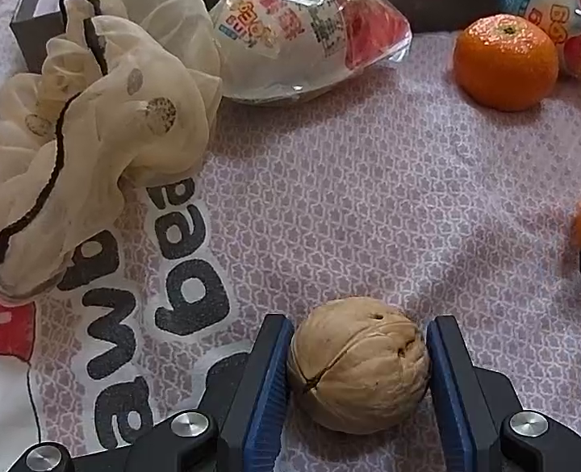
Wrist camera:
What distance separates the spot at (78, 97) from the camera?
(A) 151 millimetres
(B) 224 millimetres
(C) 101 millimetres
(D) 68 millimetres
C
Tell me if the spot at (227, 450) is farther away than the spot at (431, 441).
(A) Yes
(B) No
B
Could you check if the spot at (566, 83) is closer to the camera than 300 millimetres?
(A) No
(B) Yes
B
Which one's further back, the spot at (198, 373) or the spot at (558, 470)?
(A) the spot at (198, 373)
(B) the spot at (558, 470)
A
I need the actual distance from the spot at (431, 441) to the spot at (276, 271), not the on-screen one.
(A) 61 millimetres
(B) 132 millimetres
A
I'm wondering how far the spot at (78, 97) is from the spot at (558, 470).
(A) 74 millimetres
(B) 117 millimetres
B
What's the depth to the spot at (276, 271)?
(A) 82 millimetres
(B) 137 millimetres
B
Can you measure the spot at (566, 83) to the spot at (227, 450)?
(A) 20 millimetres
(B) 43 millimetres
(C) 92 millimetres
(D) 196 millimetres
D
